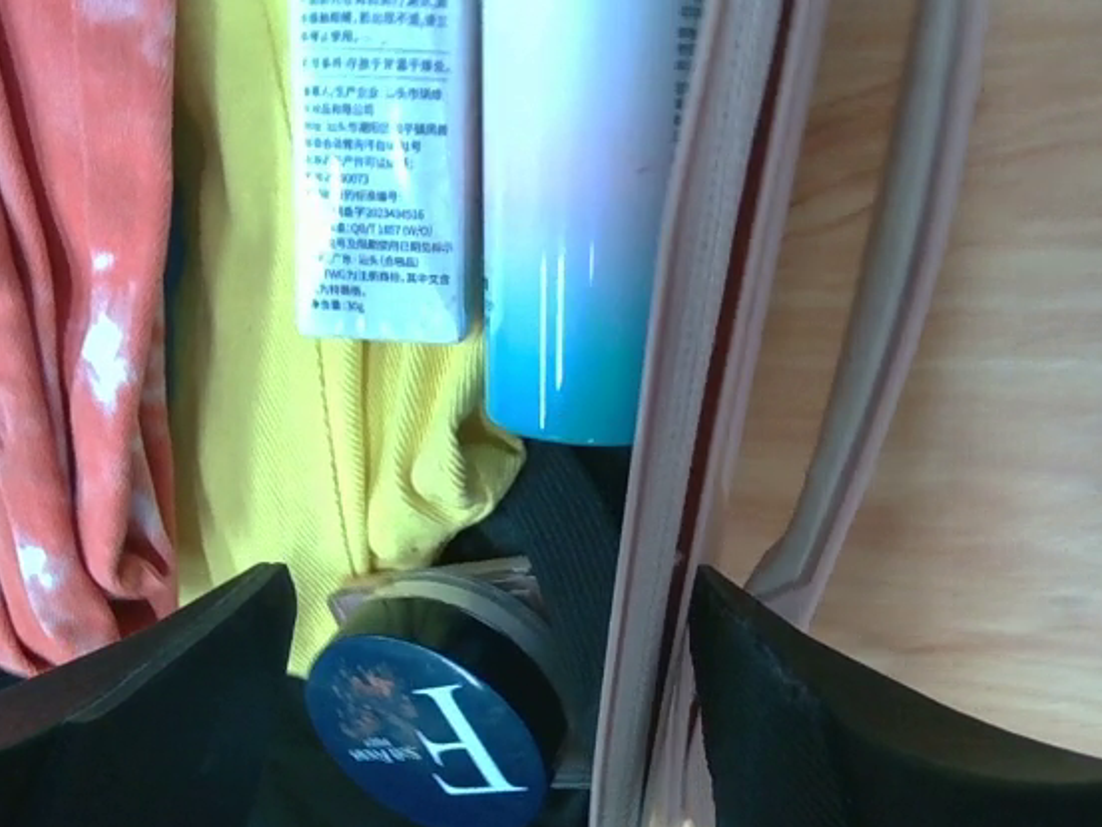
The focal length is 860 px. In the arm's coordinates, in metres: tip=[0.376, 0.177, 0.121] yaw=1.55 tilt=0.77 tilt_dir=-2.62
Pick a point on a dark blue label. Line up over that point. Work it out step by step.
Dark blue label: pixel (425, 736)
Going straight down, the gripper lands at: (573, 525)
Error right in the picture ≈ -0.027 m
Error up in the picture ≈ -0.049 m
Picture right, in the arm's axes = (cos(yaw), sin(yaw)) = (cos(1.55), sin(1.55)) = (0.021, 1.000)
Picture up, in the arm's axes = (-sin(yaw), cos(yaw)) = (-1.000, 0.021)
Move = error right · picture right + error up · picture up = -0.027 · (0.021, 1.000) + (-0.049) · (-1.000, 0.021) = (0.048, -0.028) m
Goal = tip + move = (0.376, 0.177) + (0.048, -0.028) = (0.424, 0.149) m
Length of the move = √(0.048² + (-0.028)²) = 0.056 m
Already lined up (within 0.02 m)? 0.056 ≥ 0.02, so no
